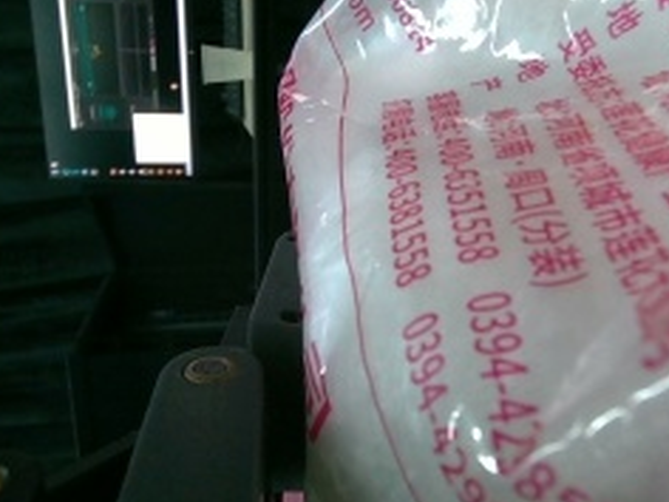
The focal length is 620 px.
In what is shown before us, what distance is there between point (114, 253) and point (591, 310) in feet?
7.742

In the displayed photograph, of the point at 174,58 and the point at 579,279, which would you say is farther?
the point at 174,58

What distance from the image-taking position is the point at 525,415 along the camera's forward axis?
0.195ft

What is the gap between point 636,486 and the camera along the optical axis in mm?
53

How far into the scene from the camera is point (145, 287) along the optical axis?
7.522 ft

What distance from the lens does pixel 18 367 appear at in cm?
259.6

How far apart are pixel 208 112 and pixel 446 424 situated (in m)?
2.012

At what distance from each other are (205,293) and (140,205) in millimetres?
389

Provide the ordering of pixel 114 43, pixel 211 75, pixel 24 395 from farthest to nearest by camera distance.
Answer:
pixel 24 395 > pixel 114 43 > pixel 211 75

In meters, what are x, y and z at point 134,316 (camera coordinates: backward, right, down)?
(-2.246, -0.711, 0.236)

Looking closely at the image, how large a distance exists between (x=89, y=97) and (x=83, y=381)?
2.790 ft

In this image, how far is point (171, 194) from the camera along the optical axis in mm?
2230

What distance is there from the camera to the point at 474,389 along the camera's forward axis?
0.206 ft

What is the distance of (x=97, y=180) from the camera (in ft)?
6.576

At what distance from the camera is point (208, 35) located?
6.361 ft

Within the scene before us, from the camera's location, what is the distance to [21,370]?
2602mm

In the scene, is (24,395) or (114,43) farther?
(24,395)

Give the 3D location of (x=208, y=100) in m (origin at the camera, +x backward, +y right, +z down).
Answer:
(-1.971, -0.390, -0.467)

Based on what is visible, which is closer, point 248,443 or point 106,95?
point 248,443

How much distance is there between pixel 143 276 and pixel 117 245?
0.463 feet

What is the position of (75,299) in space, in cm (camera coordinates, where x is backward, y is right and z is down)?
(-254.1, -103.9, 19.7)

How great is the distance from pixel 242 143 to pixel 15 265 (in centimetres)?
114.0

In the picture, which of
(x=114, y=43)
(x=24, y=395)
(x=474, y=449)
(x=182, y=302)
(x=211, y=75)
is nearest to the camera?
(x=474, y=449)
